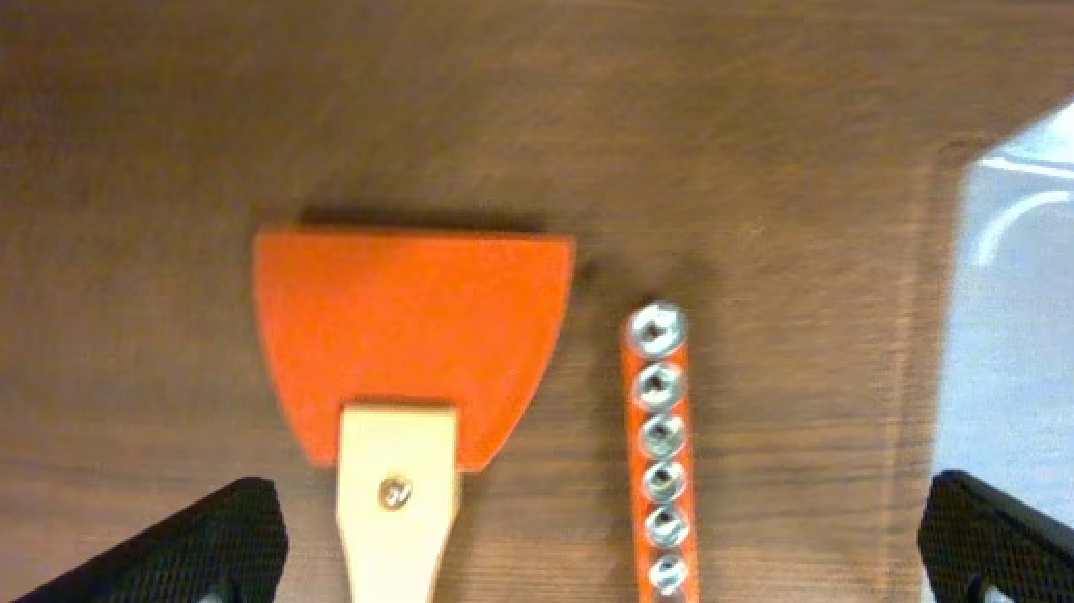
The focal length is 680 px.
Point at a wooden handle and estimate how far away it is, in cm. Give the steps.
Location: (394, 438)
Opposite edges: (338, 524), (450, 524)
Size in pixels = 450 − 338 = 112 px
Physical size ≈ 3.3 cm
Depth = focal length × physical size ÷ size in pixels = 680 × 3.3 ÷ 112 = 20.0 cm
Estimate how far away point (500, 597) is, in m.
0.211
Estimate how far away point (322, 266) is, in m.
0.208
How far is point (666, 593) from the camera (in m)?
0.204
